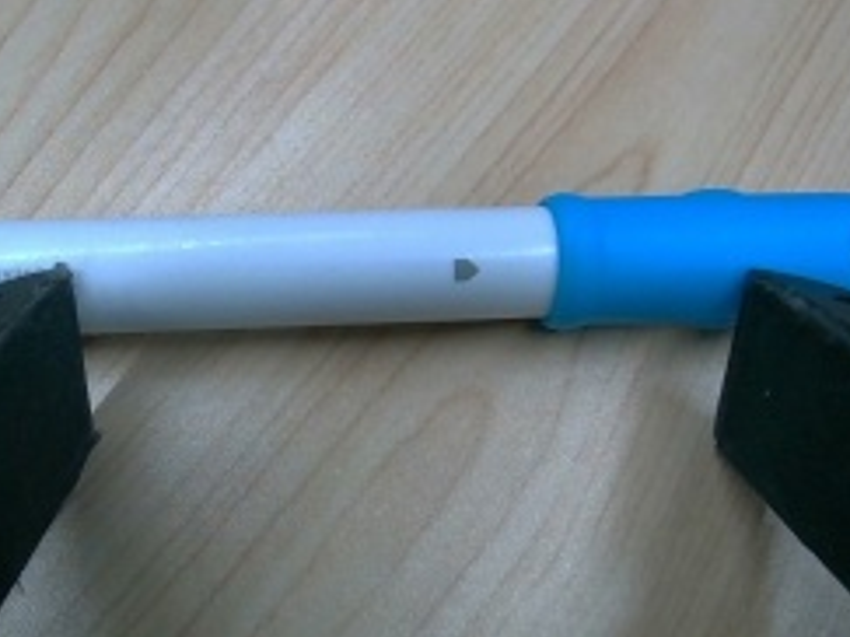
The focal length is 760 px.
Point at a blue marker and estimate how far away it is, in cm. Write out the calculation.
Position in the image: (582, 260)
Opposite edges: (379, 211), (379, 323)
Size in the image = 323 - 211 = 112 px
Real size ≈ 1.4 cm
Distance = focal length * real size / size in the image = 760 * 1.4 / 112 = 9.5 cm
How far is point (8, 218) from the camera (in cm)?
11.2
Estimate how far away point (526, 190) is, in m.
0.114
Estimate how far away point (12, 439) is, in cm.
6.8
